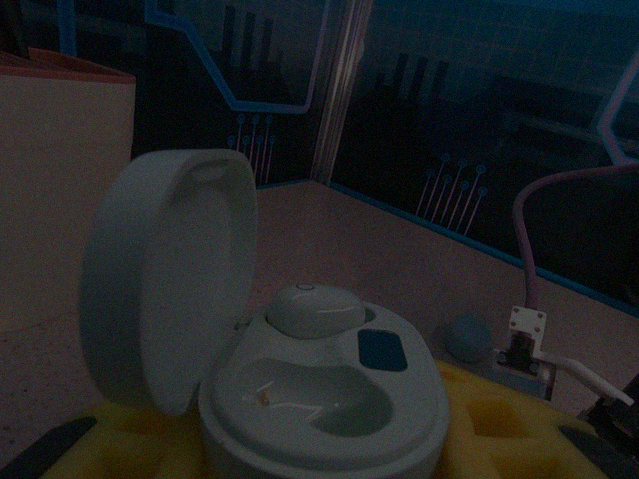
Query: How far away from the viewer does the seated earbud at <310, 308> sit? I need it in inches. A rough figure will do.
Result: The camera's distance to the seated earbud at <310, 308> comes out to 3 inches.
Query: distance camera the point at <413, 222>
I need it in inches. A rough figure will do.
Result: Along the camera's viewing axis, the point at <413, 222> is 33 inches out.
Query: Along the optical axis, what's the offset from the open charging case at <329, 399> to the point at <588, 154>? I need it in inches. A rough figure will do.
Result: Behind the open charging case at <329, 399>, at a greater camera distance, sits the point at <588, 154>, by 23 inches.
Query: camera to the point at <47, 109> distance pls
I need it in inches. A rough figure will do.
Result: The point at <47, 109> is at a depth of 10 inches.
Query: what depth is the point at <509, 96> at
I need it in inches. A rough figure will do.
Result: The estimated depth of the point at <509, 96> from the camera is 27 inches.
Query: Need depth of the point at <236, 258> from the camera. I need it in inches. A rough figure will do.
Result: The distance from the camera to the point at <236, 258> is 4 inches.
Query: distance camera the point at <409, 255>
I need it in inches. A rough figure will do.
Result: Looking through the camera, the point at <409, 255> is about 24 inches away.
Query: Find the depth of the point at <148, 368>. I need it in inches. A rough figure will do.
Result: The camera is separated from the point at <148, 368> by 2 inches.
